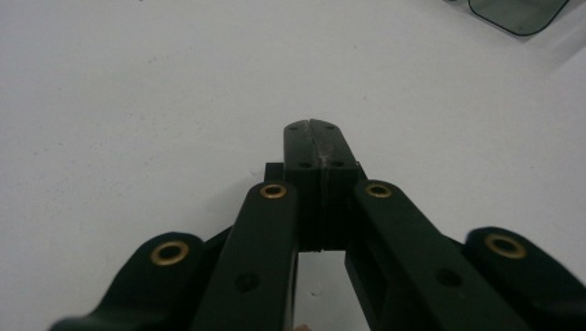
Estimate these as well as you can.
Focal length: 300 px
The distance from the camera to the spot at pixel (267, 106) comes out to 15.7 cm.
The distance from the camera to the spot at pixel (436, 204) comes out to 13.1 cm.
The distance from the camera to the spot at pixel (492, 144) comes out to 15.4 cm.
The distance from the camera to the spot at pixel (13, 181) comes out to 12.2 cm.
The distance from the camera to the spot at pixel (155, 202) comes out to 12.2 cm.
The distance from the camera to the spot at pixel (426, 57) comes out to 19.4 cm.
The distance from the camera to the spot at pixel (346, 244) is 8.7 cm.
